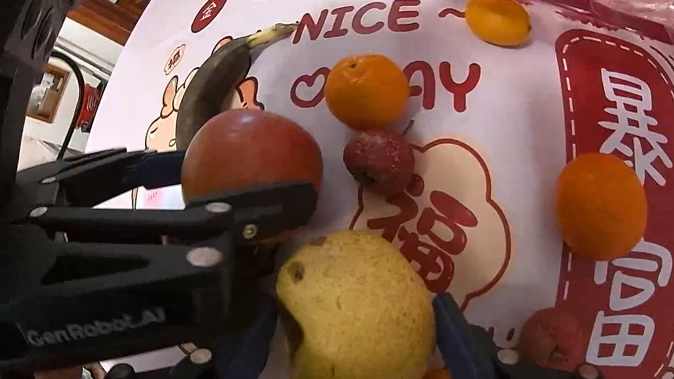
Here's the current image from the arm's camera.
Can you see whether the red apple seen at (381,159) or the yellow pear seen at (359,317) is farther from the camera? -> The red apple is the more distant one.
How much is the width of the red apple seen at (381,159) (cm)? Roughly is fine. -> roughly 3 cm
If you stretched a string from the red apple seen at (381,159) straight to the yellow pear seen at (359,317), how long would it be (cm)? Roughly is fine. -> Roughly 7 cm.
